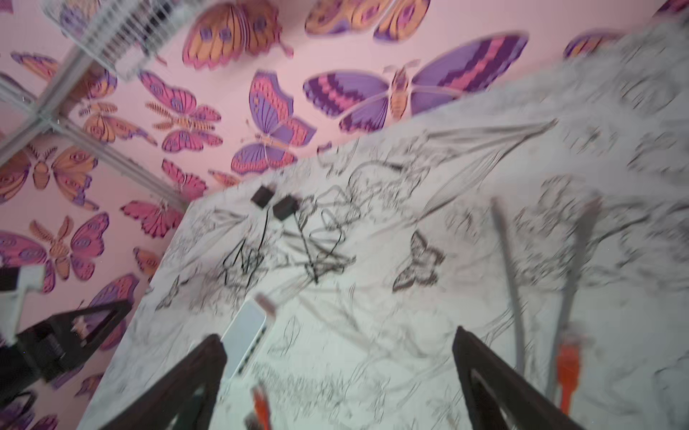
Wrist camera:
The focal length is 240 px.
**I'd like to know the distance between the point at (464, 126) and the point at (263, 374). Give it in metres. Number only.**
0.491

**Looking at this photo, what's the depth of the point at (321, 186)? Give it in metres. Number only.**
0.521

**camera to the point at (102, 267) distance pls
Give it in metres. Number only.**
0.661

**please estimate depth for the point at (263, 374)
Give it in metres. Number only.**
0.362

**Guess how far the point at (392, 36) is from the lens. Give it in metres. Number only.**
0.398

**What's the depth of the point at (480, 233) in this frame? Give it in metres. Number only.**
0.310

